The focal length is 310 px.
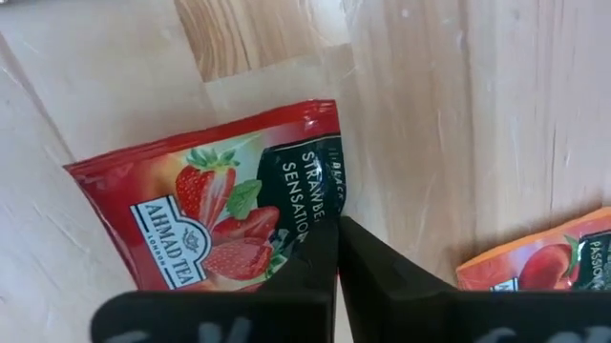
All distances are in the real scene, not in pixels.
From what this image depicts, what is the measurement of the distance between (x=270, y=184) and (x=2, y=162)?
0.079 metres

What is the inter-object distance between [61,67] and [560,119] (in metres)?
0.158

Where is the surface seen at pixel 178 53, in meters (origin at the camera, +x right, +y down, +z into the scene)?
(-0.036, -0.033, 0.086)

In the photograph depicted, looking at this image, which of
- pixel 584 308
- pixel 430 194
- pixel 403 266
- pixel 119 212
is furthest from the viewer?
pixel 430 194

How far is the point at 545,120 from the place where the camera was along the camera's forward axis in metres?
0.107

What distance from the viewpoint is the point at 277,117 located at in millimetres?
91

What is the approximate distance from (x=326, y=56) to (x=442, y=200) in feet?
0.220

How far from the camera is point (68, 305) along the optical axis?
0.366 feet

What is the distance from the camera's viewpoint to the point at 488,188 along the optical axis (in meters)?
0.115

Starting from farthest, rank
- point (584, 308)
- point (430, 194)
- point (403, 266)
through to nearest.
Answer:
point (430, 194) > point (403, 266) > point (584, 308)

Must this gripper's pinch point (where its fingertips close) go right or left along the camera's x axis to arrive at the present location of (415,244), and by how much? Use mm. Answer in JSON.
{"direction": "right", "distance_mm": 32}

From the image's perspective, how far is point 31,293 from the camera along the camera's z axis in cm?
10.8

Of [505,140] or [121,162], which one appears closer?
[121,162]

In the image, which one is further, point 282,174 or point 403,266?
point 282,174

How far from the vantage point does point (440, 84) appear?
9.8cm

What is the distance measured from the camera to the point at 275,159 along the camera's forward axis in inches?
3.67

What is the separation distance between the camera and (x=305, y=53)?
3.54 inches

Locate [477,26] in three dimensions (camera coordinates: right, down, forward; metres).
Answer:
(0.052, -0.045, 0.093)

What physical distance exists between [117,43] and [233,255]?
0.070 m

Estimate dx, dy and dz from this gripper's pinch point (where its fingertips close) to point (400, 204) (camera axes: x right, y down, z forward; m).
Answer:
(0.024, -0.007, 0.004)

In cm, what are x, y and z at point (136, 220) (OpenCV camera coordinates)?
(-5.0, 1.4, 9.1)

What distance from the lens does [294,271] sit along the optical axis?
0.067 m

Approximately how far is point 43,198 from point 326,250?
9.0cm

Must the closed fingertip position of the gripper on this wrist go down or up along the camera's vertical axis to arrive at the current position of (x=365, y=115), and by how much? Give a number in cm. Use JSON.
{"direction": "up", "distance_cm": 3.7}

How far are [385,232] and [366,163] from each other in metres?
0.030

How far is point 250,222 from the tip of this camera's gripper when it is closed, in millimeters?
31
